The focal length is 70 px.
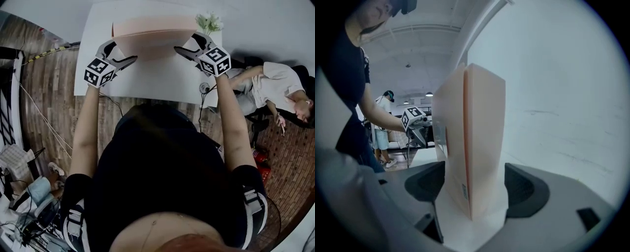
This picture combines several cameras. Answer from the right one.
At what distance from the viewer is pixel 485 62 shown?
591 mm

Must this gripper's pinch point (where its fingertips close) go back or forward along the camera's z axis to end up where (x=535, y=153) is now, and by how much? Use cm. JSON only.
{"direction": "forward", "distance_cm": 18.5}

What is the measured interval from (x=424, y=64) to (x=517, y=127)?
4550mm

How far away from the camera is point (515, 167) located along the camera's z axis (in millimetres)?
61

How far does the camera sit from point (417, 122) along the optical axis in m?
0.248

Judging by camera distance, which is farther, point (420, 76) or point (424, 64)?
point (420, 76)

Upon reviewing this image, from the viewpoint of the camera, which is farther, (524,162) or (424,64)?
(424,64)

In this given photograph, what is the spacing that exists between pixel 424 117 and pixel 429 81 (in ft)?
18.413

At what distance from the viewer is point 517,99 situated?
0.376 metres

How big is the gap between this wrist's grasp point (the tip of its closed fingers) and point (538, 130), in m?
0.361

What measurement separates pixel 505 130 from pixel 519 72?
37.2cm

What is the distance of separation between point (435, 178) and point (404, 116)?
287 millimetres

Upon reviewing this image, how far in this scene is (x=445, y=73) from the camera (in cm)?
375.7

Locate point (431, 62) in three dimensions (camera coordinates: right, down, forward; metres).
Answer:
(-2.003, -3.045, 2.584)

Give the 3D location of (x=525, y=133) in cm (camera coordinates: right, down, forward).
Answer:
(27.8, 4.0, 34.9)

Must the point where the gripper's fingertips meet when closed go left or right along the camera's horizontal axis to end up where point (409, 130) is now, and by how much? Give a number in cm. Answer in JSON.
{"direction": "left", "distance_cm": 22.5}

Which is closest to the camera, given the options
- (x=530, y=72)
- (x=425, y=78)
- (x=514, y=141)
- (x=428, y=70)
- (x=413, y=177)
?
(x=413, y=177)

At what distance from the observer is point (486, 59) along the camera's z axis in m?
0.575

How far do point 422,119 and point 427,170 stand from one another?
0.275m

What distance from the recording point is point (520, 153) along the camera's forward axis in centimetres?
37.2

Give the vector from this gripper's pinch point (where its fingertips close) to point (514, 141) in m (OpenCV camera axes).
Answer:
(0.258, 0.039, 0.313)

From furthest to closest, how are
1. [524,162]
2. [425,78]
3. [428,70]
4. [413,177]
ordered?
[425,78] > [428,70] > [524,162] > [413,177]

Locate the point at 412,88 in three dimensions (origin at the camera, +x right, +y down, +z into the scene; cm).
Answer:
(-451.9, -282.7, 417.1)

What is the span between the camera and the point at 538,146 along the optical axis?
0.283 m

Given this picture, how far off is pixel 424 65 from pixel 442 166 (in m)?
4.665

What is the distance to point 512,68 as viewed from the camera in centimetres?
36.2

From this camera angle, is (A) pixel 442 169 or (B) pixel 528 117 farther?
(B) pixel 528 117
